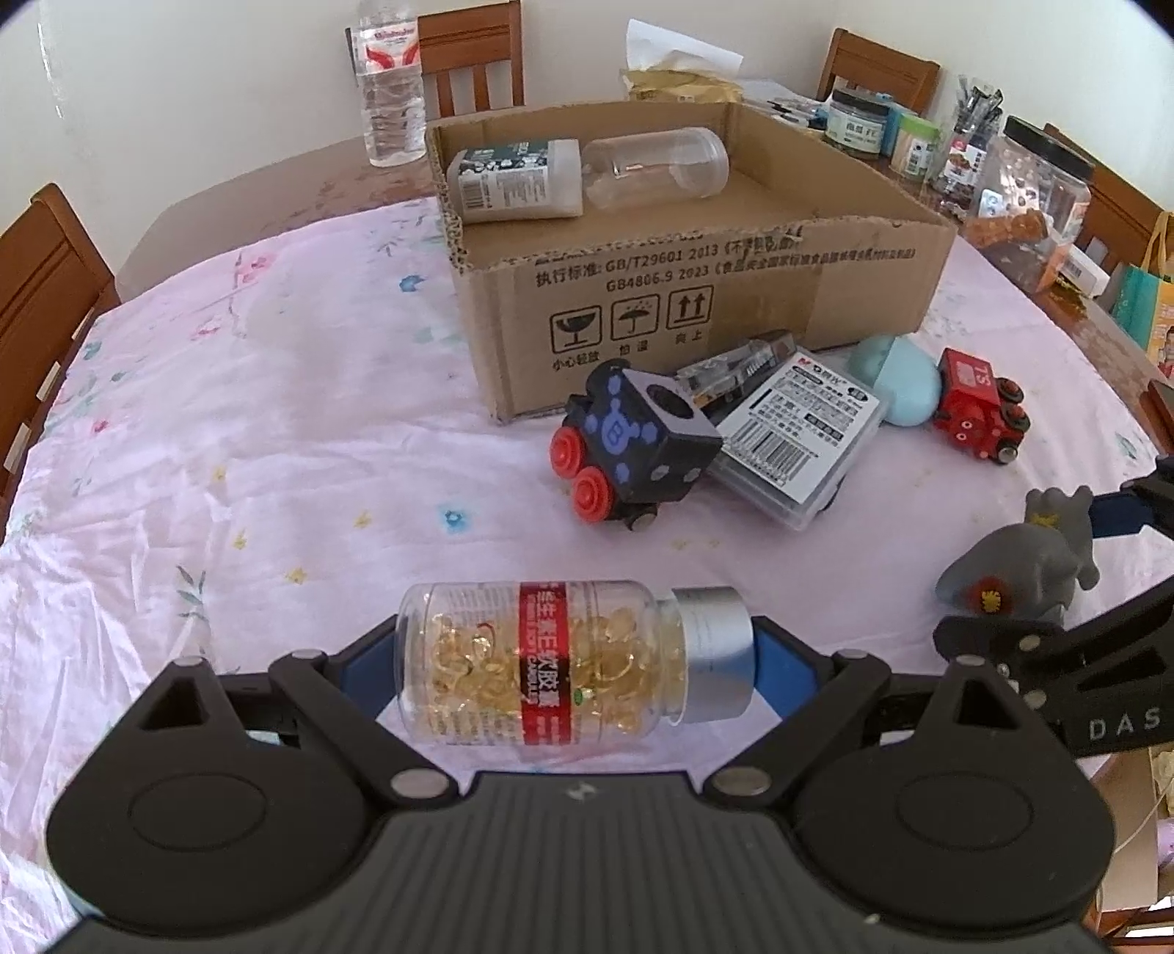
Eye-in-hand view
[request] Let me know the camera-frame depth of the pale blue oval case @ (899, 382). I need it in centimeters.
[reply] 21.9 cm
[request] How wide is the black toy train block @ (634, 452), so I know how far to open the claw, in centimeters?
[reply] 5.1 cm
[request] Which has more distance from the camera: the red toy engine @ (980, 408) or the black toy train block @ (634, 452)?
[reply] the red toy engine
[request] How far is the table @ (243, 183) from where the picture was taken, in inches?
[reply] 18.6 in
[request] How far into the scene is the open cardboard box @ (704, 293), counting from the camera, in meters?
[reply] 0.203 m
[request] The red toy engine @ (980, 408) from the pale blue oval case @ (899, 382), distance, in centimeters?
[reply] 4.6 cm
